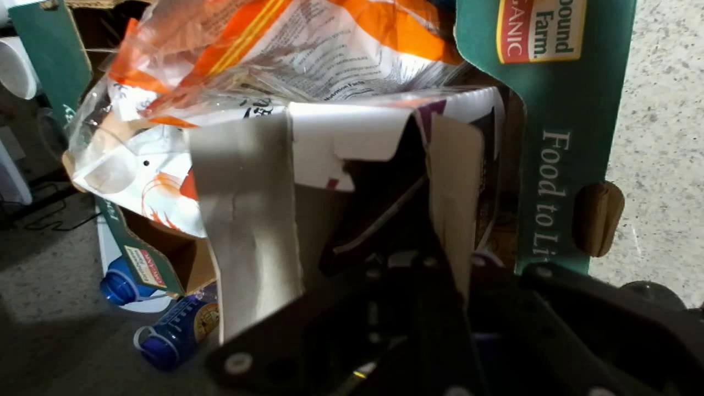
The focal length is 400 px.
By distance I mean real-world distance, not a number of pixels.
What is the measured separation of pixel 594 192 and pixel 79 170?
54.1 centimetres

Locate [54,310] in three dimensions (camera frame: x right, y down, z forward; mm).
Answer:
(-675, 251, 906)

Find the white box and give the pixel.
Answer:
(245,209)

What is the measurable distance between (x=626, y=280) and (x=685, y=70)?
0.308 metres

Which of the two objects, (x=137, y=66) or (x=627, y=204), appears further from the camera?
(x=627, y=204)

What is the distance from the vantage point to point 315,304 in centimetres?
10.5

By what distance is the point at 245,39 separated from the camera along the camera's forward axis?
279mm

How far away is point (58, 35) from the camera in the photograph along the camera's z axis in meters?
0.440

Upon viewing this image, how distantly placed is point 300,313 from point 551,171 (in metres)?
0.260

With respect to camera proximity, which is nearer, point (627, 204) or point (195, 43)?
point (195, 43)

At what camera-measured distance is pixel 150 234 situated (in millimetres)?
599

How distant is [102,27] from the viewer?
448mm

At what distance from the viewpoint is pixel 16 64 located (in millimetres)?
738

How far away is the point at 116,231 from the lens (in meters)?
0.575

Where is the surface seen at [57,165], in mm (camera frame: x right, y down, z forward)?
(-669, -75, 908)

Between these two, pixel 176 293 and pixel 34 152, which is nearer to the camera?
pixel 176 293

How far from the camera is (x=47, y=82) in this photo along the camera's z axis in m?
0.483

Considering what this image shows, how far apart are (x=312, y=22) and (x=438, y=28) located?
4.87 inches
